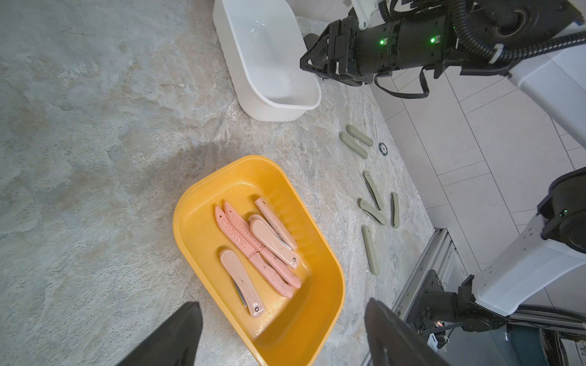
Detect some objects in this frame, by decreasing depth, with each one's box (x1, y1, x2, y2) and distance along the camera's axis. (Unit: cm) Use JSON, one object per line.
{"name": "white plastic bin", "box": [213, 0, 321, 122], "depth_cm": 43.6}
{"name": "pink plastic knife", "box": [255, 197, 298, 250], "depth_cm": 31.6}
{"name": "pink plastic knife", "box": [250, 219, 300, 269], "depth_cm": 29.2}
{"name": "pink folding knife", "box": [215, 206, 293, 298], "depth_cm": 29.0}
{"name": "pink folding knife", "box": [224, 201, 301, 289], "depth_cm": 28.9}
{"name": "yellow plastic tray", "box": [173, 156, 345, 365], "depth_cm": 28.7}
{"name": "pink plastic knife", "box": [219, 249, 265, 317], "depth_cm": 26.8}

